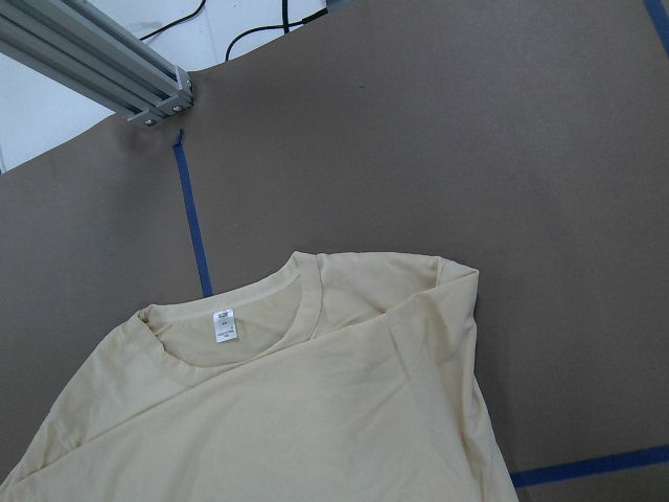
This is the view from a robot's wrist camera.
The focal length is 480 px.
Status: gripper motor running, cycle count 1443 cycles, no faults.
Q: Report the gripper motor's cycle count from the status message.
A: 1443 cycles
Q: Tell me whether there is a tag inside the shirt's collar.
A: Yes, there is.
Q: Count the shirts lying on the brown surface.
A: There is one shirt.
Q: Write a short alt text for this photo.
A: Cream shirt on a brown surface with blue tape
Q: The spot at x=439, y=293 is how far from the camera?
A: ~340 millimeters
